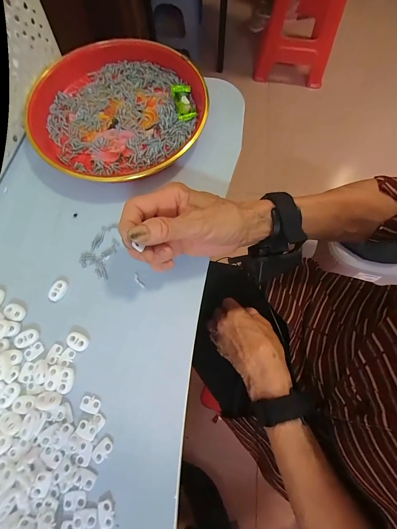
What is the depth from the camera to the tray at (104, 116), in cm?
32.0
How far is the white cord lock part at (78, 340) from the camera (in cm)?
24.6
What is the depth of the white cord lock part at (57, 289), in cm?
26.4
